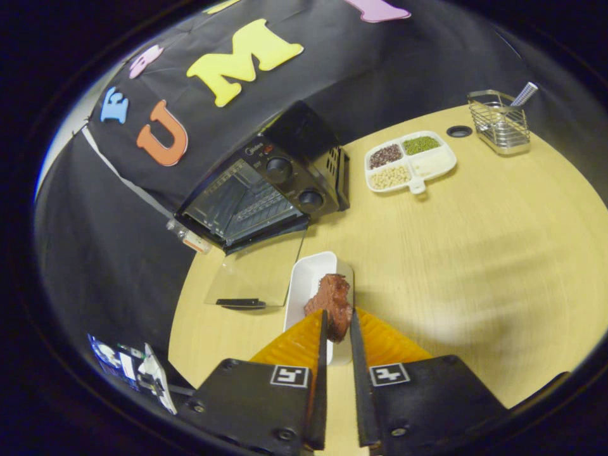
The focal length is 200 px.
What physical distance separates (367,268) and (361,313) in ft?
0.42

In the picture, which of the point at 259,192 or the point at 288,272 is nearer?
the point at 288,272

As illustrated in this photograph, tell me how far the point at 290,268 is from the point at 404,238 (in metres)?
0.20

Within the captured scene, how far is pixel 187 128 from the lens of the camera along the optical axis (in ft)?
1.94

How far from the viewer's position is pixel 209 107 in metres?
0.53

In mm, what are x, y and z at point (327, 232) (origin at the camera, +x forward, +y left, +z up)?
(339, -38, -8)

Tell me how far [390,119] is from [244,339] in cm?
73.3

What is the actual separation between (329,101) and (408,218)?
1.560 feet

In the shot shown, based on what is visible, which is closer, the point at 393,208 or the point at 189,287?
the point at 393,208

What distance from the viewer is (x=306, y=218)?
34.7 centimetres

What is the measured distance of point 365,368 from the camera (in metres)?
0.07

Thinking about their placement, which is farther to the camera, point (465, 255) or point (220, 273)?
point (220, 273)

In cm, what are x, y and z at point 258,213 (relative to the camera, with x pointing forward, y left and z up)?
(48.5, 11.2, 4.1)

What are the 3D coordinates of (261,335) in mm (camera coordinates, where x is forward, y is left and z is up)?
(295, 80, -205)

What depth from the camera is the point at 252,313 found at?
0.34 metres

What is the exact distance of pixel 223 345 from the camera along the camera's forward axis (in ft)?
1.11

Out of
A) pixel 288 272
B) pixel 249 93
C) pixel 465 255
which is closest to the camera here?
pixel 465 255

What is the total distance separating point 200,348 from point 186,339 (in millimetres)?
118

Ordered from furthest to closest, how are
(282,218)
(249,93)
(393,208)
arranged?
1. (249,93)
2. (282,218)
3. (393,208)

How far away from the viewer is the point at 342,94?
0.45 m

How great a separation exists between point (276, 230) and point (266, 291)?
13.1cm

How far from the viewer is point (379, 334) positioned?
9.6 centimetres

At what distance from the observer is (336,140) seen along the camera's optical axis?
0.43 meters
